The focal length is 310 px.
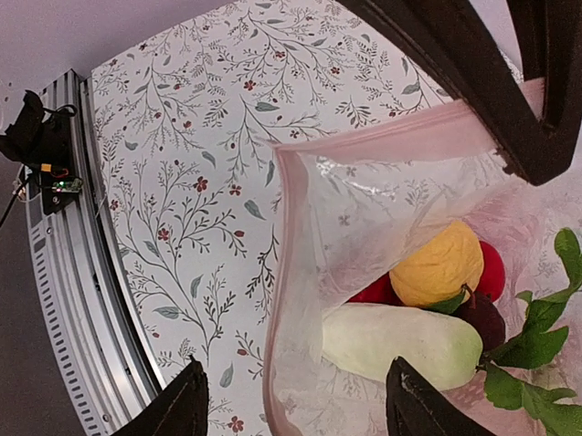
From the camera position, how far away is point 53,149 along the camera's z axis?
1.198 ft

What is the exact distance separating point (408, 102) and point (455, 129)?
0.377 metres

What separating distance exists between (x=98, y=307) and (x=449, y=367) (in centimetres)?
38.3

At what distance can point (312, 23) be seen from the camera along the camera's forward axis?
0.454 meters

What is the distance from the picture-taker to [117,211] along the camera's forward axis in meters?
0.370

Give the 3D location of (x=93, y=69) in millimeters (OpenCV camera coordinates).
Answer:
(-376, -282, 465)

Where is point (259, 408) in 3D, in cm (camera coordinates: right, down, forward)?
(-3.3, 20.5, 29.1)

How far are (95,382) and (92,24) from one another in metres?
0.596

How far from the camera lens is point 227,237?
0.351 meters

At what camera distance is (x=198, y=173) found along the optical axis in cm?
37.8

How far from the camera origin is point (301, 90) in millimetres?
408

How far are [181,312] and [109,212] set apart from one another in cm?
17.2

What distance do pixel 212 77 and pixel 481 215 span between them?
42.2 centimetres

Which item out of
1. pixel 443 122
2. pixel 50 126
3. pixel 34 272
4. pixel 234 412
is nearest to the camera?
pixel 443 122

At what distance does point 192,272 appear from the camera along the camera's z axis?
1.117 ft

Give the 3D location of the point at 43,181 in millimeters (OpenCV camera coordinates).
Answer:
(-388, -56, 379)

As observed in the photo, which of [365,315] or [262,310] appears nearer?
[365,315]

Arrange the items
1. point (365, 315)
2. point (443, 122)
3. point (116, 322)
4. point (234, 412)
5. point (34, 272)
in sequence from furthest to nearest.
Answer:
point (34, 272) → point (116, 322) → point (234, 412) → point (365, 315) → point (443, 122)

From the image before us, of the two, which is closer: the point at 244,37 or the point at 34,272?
the point at 34,272

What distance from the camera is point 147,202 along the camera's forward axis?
1.216ft

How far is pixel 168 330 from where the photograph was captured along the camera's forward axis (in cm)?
32.1

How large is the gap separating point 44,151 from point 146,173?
0.176m

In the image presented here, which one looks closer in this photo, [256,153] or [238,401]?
[238,401]
